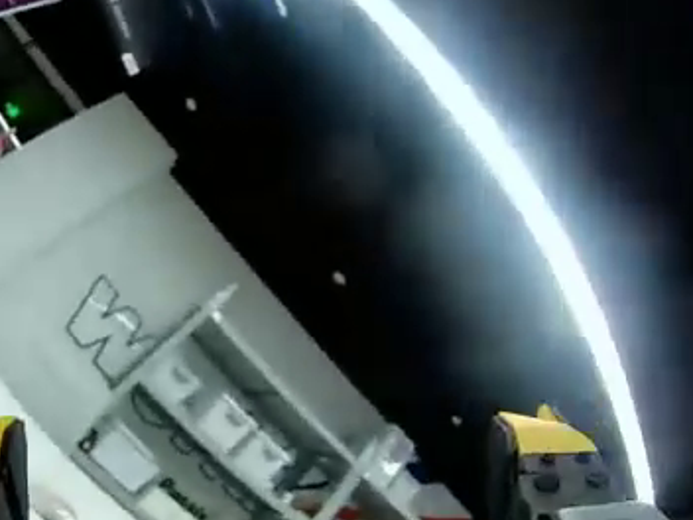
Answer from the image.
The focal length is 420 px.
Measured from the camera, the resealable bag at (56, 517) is one foot away.
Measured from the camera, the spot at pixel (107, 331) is eight feet away.
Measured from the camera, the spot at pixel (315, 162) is eight feet away.
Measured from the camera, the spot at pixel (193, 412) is seven feet away.
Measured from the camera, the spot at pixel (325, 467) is ten feet away.
